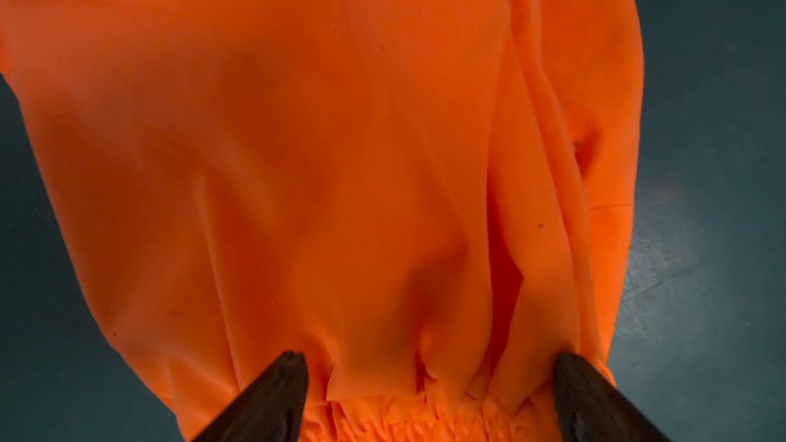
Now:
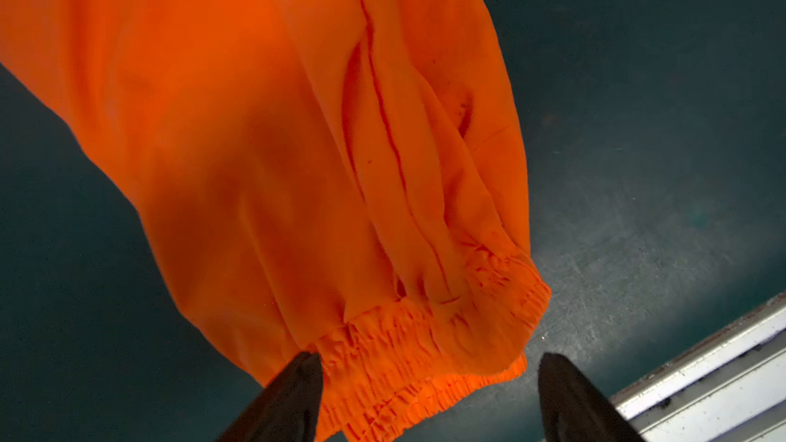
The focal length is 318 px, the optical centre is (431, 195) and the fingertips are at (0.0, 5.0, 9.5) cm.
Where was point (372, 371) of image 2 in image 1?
out of view
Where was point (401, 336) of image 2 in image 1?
[411, 438]
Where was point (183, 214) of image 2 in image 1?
[112, 178]
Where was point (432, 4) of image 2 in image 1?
out of view
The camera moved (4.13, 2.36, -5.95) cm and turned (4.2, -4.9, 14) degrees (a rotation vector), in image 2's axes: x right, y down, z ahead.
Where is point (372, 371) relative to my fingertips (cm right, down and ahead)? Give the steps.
In image 1: out of view, so can't triangulate
Estimated depth ≈ 17.5 cm
Right of the camera ≈ -3.2 cm
Down from the camera ≈ 9.1 cm
Offset = (right, down, depth) - fingertips = (-3.2, 9.1, 17.5) - (0.0, 5.0, 9.5) = (-3.2, 4.1, 8.0) cm
Between the fingers? no
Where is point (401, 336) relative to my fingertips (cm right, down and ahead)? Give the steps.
In image 1: (411, 438)
Lens distortion: small
With the camera's turn undone = (411, 438) rotated by (-4.2, 4.9, -14) degrees = (504, 473)
Disparity in y = 473 - 336 = 137 px
Pixels from centre = 473 - 195 = 278 px
Depth = (focal length × move down - pixels from centre × move ahead) / disparity = (318 × 2.36 - 278 × (-5.95)) / 137 = (750.48 - (-1654.1)) / 137 = 2404.58 / 137 = 17.6 cm
Right of the camera ≈ -1.7 cm
Down from the camera ≈ 7.3 cm
Offset = (right, down, depth) - fingertips = (-1.7, 7.3, 17.6) - (0.0, 5.0, 9.5) = (-1.7, 2.3, 8.1) cm
Between the fingers? no
